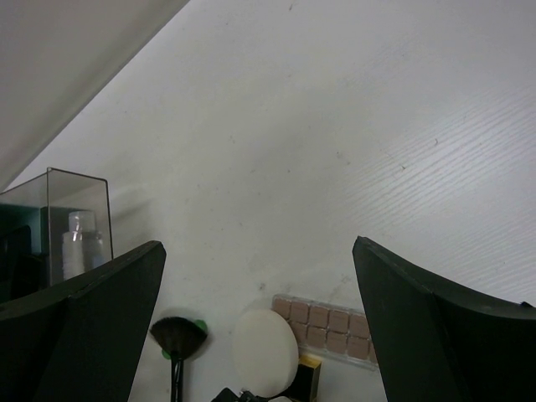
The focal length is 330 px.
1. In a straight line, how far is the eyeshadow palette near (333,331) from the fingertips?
219 mm
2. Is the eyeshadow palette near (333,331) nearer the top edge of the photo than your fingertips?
no
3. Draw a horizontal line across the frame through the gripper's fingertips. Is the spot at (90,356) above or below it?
below
